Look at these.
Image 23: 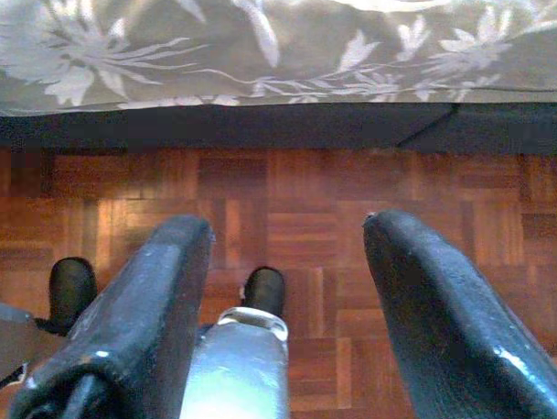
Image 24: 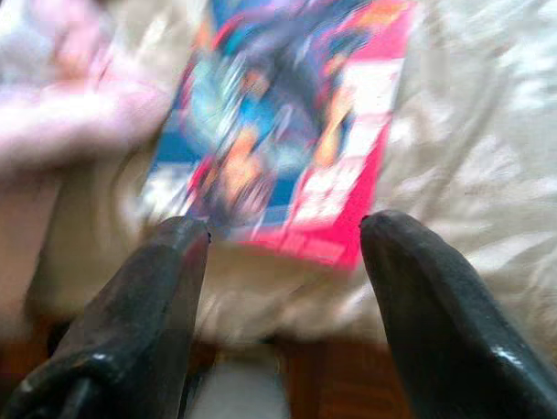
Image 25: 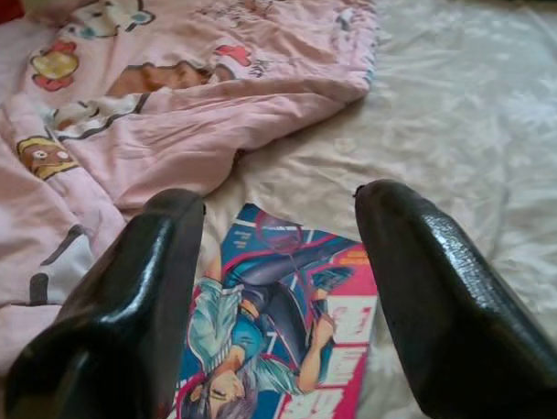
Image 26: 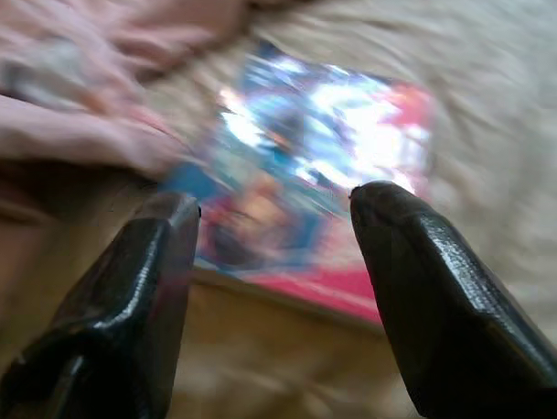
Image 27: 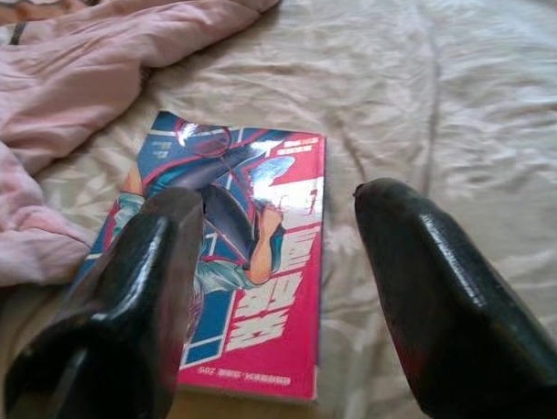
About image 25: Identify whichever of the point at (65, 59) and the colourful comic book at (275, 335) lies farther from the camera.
point at (65, 59)

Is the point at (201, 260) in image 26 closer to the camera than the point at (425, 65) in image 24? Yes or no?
Yes

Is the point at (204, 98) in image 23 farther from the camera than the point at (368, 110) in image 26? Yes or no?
Yes

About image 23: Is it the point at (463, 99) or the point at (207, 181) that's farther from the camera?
point at (207, 181)

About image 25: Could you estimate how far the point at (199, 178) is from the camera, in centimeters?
38.7

